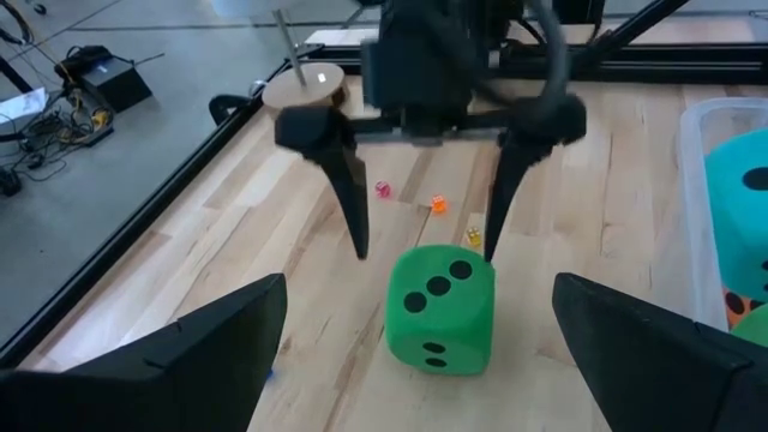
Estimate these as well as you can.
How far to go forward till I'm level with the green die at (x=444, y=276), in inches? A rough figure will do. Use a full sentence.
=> The gripper's remaining advance to be level with the green die at (x=444, y=276) is 6 in.
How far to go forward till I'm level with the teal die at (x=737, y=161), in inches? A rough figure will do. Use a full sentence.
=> The gripper's remaining advance to be level with the teal die at (x=737, y=161) is 5 in.
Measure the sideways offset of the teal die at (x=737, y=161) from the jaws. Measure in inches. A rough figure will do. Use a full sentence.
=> The lateral move that lines the hand up with the teal die at (x=737, y=161) is 8 in to the right.
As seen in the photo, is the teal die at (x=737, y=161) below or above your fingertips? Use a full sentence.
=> The teal die at (x=737, y=161) appears above the fingertips in the photo.
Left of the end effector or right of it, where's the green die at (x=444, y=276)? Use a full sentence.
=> With respect to the fingers, the green die at (x=444, y=276) is located on the right.
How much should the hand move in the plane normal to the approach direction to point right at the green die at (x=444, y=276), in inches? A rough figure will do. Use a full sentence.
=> To line the gripper up with the green die at (x=444, y=276) in its own frame, it should move 1 in to the right and 3 in down.
